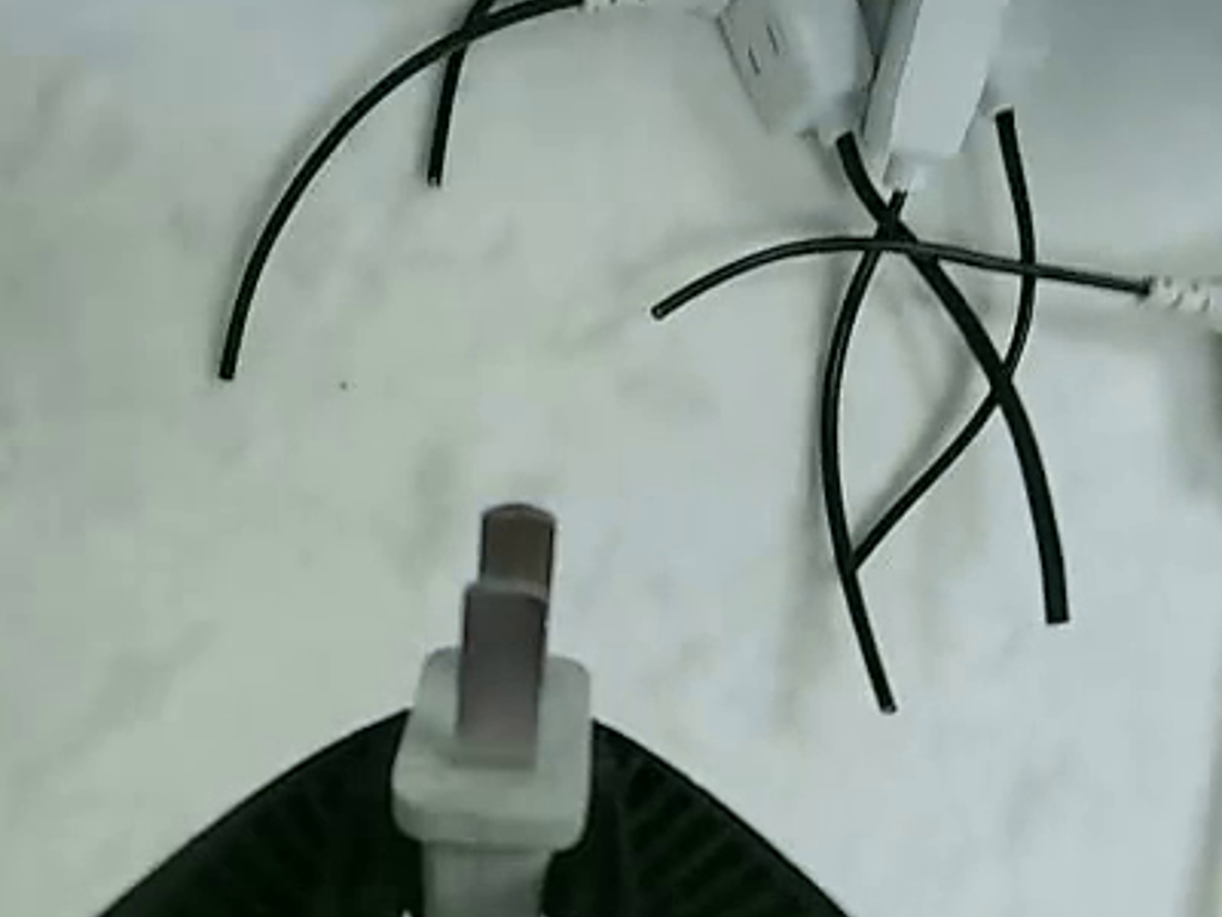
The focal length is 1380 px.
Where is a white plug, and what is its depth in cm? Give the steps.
Location: (499, 719)
Edge pixels: (395, 802), (588, 802)
Size in pixels = 588 − 395 = 193 px
Actual size ≈ 1.6 cm
Distance = focal length × actual size ÷ size in pixels = 1380 × 1.6 ÷ 193 = 11.4 cm
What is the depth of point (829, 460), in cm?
33.3
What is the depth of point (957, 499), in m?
0.341
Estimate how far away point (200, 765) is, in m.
0.307
